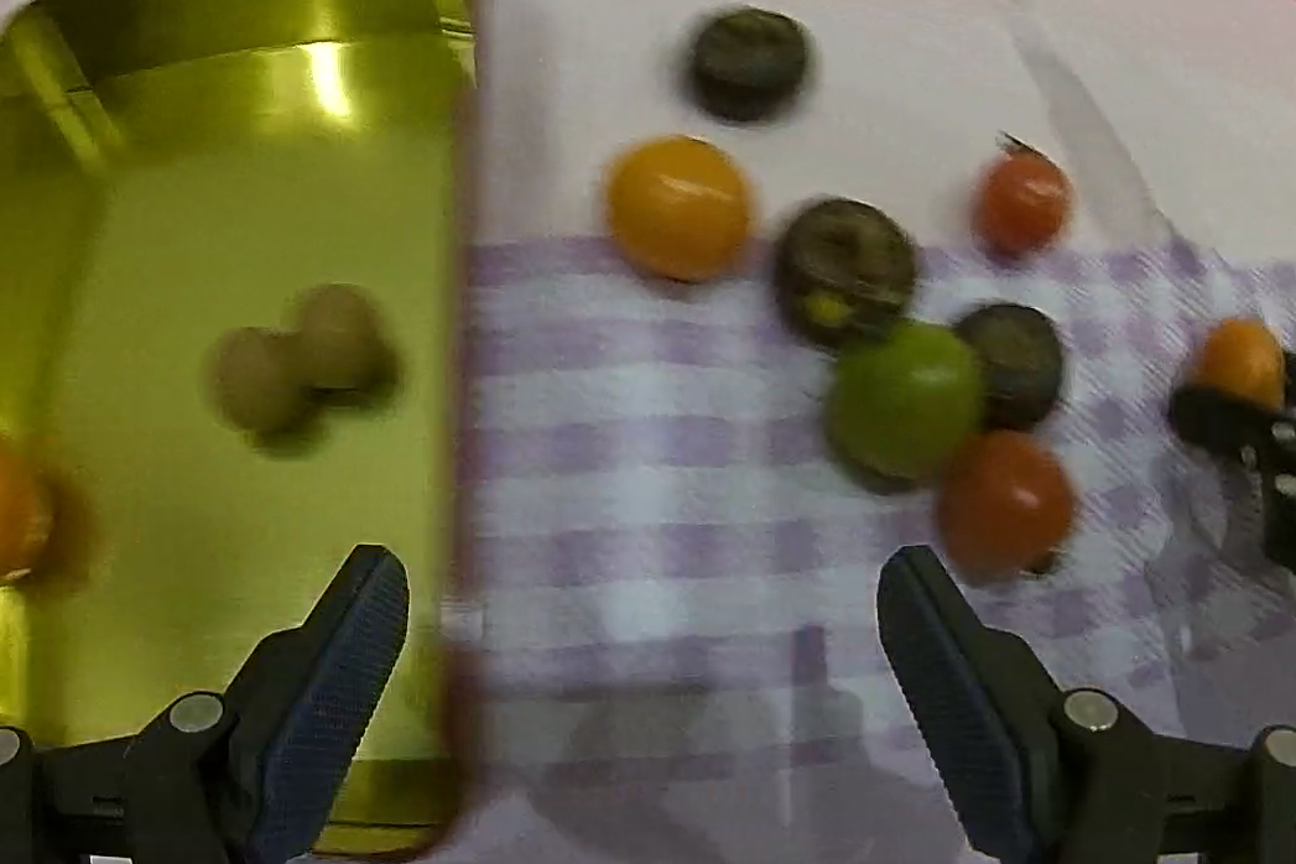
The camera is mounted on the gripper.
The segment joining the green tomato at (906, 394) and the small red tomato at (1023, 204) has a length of 84 millimeters.
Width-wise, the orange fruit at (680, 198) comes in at 36 millimeters.
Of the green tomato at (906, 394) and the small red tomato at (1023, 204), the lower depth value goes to the green tomato.
